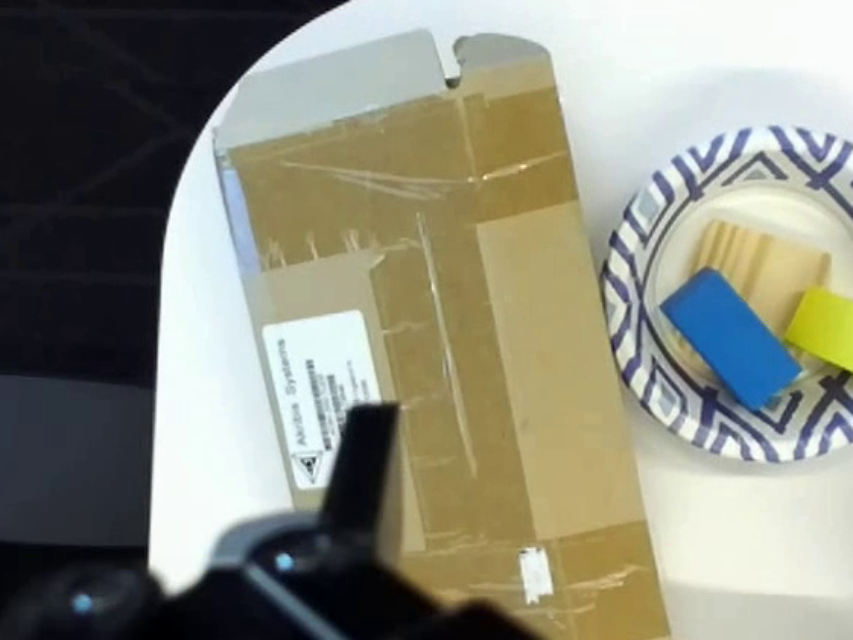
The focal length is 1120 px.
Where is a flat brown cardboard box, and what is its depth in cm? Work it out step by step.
Location: (456, 345)
Endpoints: (271, 397), (605, 326)
Size in pixels = √((605 − 271)² + (397 − 326)²) = 341 px
Actual size ≈ 15.6 cm
Distance from the camera = focal length × actual size ÷ size in pixels = 1120 × 15.6 ÷ 341 = 51.2 cm
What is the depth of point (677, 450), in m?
0.549
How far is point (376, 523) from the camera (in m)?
0.127
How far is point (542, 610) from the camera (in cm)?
48.2
